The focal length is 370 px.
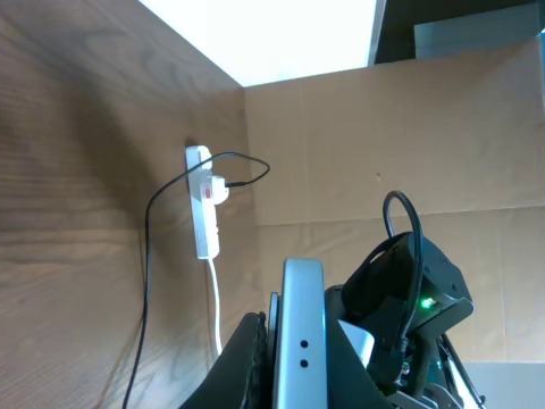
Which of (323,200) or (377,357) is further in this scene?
(323,200)

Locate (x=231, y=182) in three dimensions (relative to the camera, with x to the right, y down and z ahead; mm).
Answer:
(-102, -55, 919)

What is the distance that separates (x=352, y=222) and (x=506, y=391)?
356.2 cm

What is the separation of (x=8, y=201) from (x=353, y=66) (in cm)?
90.0

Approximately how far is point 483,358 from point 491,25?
290.5cm

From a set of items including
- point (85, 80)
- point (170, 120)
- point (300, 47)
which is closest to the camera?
point (85, 80)

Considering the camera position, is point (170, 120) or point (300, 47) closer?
point (170, 120)

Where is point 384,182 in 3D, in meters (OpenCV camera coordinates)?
(0.312, -0.062, 1.020)

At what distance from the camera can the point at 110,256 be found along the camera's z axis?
0.45m

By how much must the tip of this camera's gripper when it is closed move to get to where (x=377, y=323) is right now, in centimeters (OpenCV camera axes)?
(7.2, 4.9, 16.1)

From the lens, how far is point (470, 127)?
0.94m

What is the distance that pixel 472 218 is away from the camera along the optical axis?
96.3 centimetres

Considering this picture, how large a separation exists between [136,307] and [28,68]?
0.30 metres

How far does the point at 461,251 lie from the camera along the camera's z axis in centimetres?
97.8

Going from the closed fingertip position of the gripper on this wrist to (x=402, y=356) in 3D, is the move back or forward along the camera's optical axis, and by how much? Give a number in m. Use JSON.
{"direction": "forward", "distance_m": 0.161}

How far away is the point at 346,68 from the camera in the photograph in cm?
101.5

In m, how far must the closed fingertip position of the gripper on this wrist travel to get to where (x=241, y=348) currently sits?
0.02

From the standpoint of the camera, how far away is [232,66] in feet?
2.99

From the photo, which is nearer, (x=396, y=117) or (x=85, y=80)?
(x=85, y=80)

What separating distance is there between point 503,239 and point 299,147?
602mm

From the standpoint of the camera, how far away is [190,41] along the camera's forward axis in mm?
735

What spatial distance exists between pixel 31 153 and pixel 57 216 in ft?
0.21

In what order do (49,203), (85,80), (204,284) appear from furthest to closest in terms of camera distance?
(204,284), (85,80), (49,203)

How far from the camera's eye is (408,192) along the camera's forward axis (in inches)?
39.54

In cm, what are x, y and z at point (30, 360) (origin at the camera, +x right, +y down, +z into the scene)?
(-21.2, 13.7, 32.5)

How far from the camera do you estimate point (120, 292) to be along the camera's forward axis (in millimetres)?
456

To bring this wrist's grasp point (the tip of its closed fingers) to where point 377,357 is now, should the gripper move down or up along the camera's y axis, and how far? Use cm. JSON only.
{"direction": "down", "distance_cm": 7.4}
